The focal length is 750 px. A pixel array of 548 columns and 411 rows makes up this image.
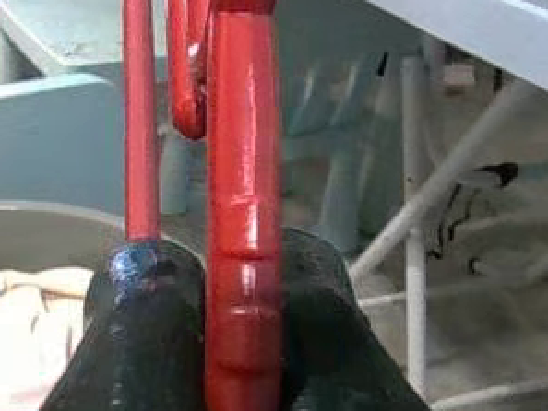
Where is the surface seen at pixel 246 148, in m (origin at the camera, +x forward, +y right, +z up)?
(0.064, -0.003, 0.005)

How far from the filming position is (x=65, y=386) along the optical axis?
0.211ft

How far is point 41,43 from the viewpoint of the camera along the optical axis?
3.875ft

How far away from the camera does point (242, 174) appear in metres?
0.064

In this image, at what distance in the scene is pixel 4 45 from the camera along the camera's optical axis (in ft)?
4.587

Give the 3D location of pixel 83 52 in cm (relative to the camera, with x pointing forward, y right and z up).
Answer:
(116.3, -30.4, 24.4)

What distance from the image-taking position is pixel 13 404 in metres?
0.375

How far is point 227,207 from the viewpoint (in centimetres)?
6.3

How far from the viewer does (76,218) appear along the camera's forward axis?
0.522 meters

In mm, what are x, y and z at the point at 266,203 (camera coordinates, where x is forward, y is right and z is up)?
(63, -1, 0)

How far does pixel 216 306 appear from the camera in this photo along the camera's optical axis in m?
0.062

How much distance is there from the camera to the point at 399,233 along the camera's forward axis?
1002 mm
